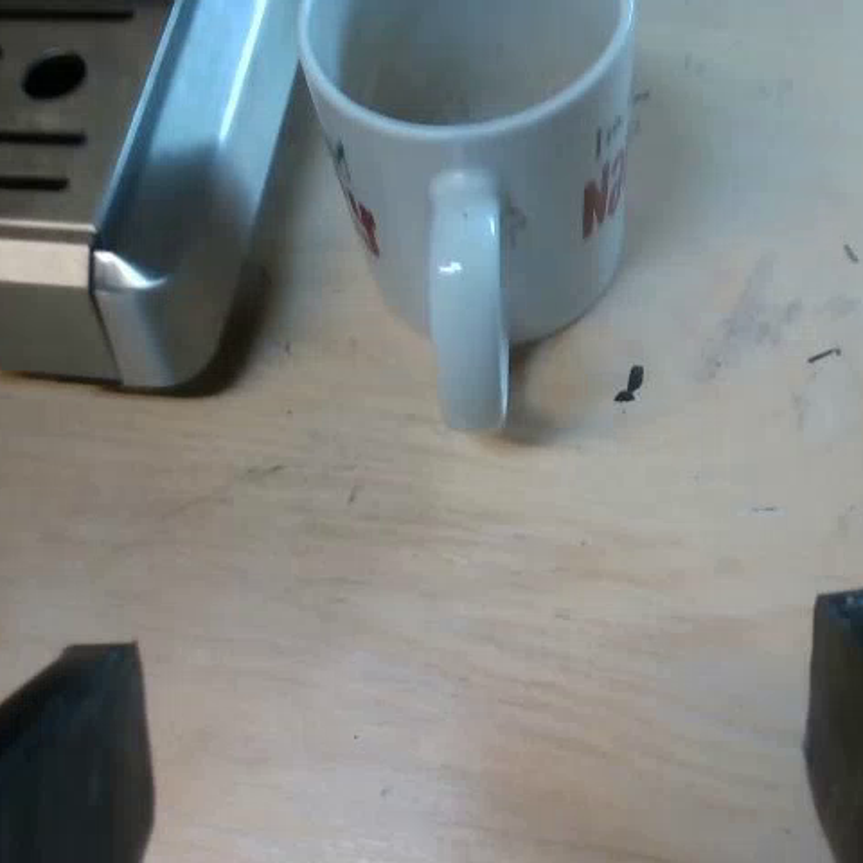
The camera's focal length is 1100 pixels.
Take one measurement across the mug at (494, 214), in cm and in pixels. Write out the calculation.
True size ≈ 7.6 cm
Edges: (351, 214), (624, 214)
Size in pixels = 624 − 351 = 273 px
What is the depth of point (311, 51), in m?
0.263
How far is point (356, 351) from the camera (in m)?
0.335
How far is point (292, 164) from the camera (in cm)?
37.0
